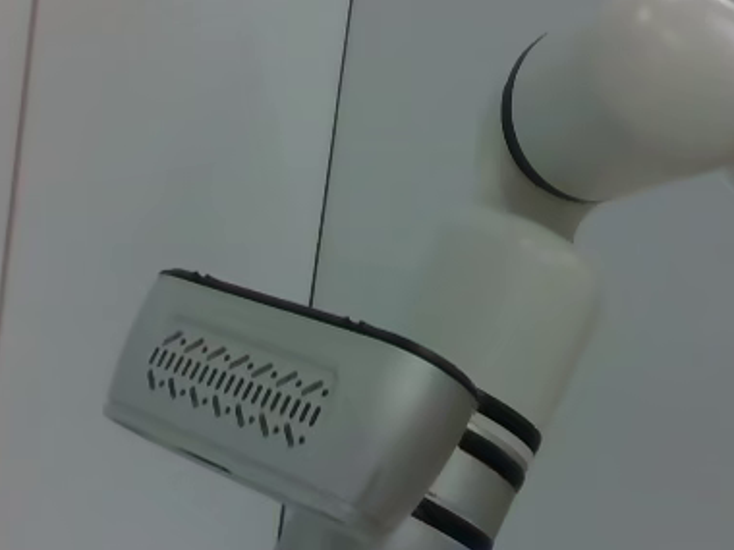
<question>Depth reading at pixel x=128, y=66?
[A] 71 cm
[B] 43 cm</question>
<answer>[A] 71 cm</answer>
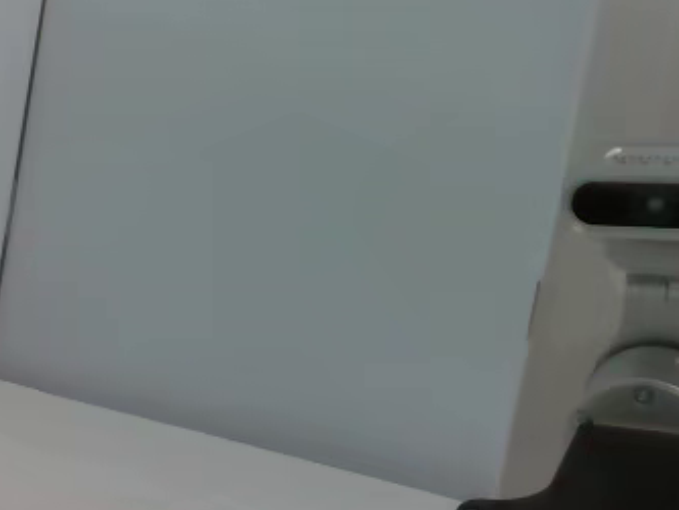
<question>Depth reading at pixel x=257, y=223?
[A] 545 cm
[B] 295 cm
[C] 87 cm
[D] 160 cm</question>
<answer>[C] 87 cm</answer>
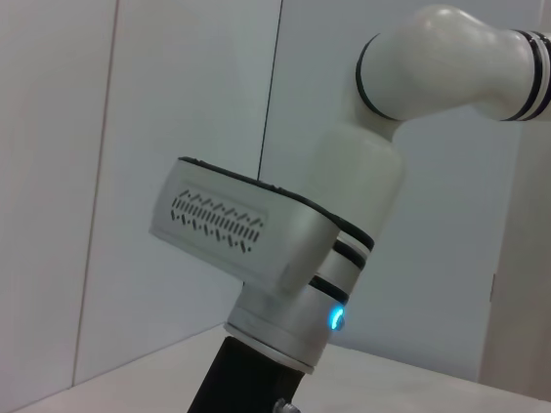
<question>Depth reading at pixel x=30, y=412?
[A] 59 cm
[B] 127 cm
[C] 27 cm</question>
<answer>[A] 59 cm</answer>
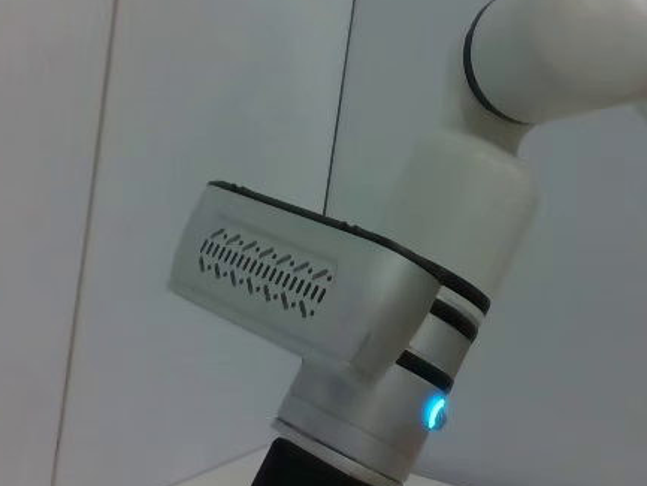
<question>Depth reading at pixel x=244, y=341?
[A] 49 cm
[B] 87 cm</question>
<answer>[B] 87 cm</answer>
